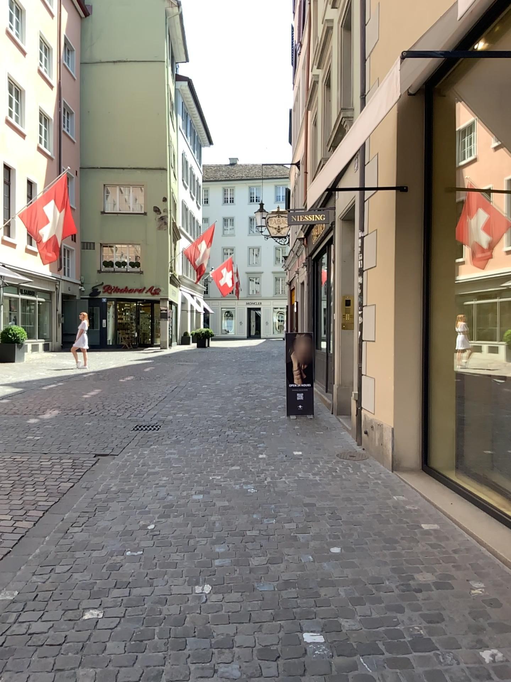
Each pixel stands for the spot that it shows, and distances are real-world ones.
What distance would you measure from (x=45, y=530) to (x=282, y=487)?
1809 mm

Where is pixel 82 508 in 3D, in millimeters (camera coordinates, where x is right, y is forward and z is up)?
(-1277, 4172, -1245)

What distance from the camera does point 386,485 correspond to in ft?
15.1

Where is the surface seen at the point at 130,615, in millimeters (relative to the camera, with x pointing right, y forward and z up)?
(-596, 2689, -1305)

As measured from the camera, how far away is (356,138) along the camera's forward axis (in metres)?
3.26

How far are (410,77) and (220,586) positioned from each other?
267cm

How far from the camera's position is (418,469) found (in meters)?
4.80

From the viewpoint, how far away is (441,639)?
244 centimetres

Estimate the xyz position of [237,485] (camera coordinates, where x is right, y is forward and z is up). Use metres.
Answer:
(-0.16, 4.68, -1.20)

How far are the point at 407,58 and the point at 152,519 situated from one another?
320 cm

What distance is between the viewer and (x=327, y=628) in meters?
2.53

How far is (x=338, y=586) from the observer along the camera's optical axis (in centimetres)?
293

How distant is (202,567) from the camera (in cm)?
318

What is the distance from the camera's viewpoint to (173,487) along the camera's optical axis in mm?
4641

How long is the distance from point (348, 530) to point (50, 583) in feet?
5.98

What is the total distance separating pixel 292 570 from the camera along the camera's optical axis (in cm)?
312
